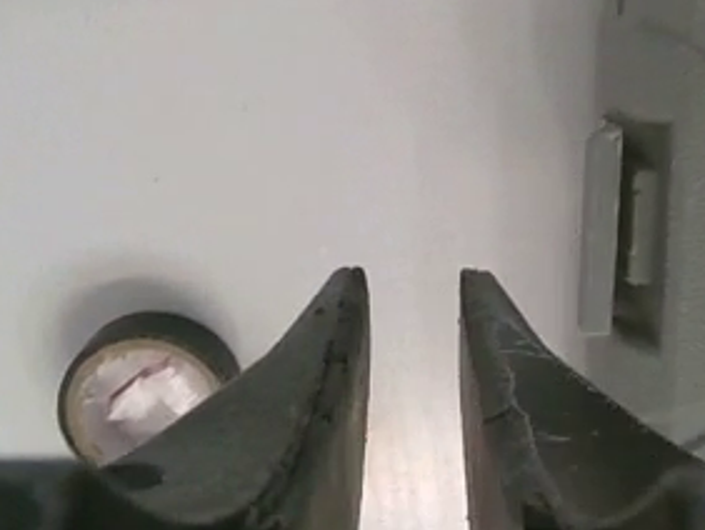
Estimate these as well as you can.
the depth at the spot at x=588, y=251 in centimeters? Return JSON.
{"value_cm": 20.3}
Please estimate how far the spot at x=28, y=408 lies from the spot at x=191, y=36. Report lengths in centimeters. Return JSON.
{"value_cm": 10.2}
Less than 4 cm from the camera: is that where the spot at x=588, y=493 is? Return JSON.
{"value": false}
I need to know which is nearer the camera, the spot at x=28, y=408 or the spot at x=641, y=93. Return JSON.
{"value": "spot at x=641, y=93"}
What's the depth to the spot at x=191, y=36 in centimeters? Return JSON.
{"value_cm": 21.8}
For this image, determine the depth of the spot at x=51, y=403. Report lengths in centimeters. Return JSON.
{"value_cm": 25.0}
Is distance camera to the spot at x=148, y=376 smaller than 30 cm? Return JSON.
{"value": true}
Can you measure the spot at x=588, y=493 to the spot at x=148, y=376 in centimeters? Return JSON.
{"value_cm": 18.3}
